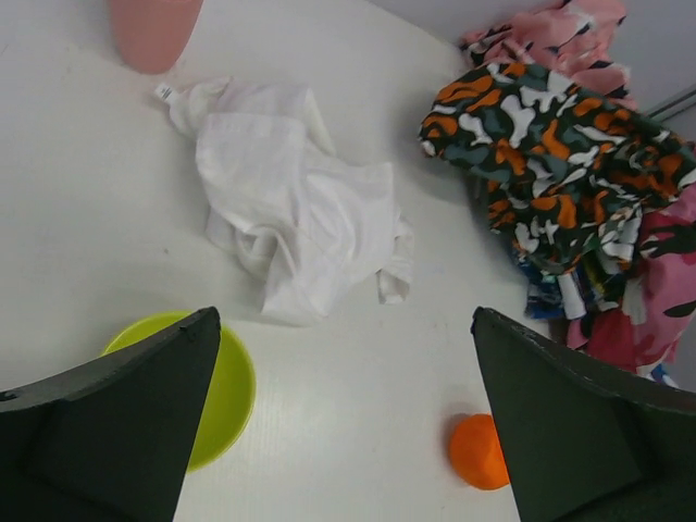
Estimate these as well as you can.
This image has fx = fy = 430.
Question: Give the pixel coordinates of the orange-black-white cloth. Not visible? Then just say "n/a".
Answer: (x=544, y=152)

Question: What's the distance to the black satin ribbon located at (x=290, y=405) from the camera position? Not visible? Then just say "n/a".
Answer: n/a

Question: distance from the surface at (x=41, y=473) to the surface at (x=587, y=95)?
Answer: 22.3in

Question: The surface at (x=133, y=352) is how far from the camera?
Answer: 4.0in

